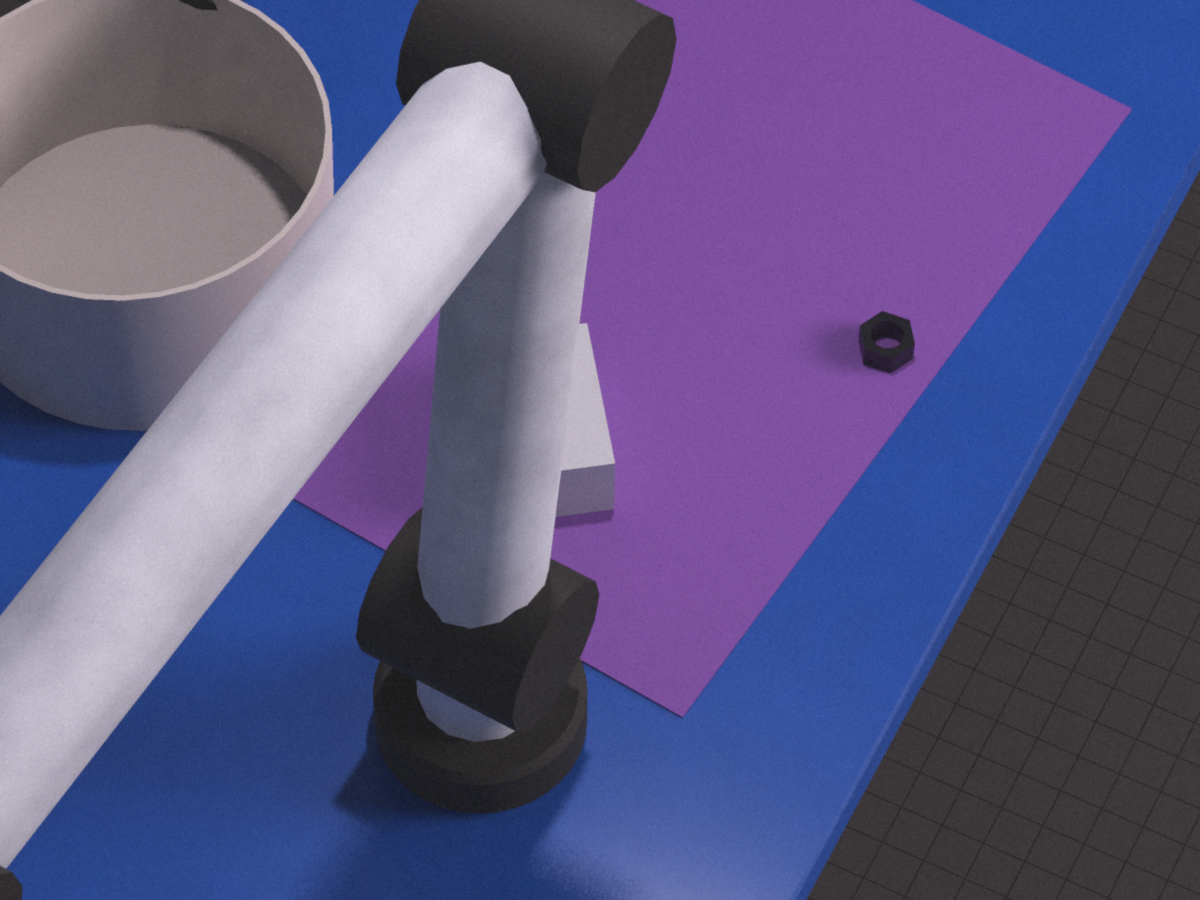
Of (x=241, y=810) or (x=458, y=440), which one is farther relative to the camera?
(x=241, y=810)

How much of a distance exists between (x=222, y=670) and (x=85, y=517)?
1.501 feet

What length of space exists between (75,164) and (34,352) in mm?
163

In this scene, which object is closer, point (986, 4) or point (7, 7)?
point (986, 4)

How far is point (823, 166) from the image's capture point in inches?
87.19

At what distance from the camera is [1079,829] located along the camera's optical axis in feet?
10.07

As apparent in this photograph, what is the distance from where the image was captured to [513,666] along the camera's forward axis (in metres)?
1.90

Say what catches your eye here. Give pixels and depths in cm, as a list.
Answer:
- nut [886,329]: 214.9 cm

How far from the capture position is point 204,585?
5.217ft

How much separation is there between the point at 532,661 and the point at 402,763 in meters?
0.12

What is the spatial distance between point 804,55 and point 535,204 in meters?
0.58

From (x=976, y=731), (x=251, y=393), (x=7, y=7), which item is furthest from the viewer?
(x=7, y=7)

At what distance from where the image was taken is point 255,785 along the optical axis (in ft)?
6.59

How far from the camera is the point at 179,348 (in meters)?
2.06

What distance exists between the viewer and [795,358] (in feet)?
7.04

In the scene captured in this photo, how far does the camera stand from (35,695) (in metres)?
1.55

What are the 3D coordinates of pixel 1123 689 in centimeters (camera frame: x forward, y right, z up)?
(313.6, 38.7, -17.7)

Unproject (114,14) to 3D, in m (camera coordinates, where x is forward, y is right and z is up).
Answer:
(2.148, -0.246, 0.220)
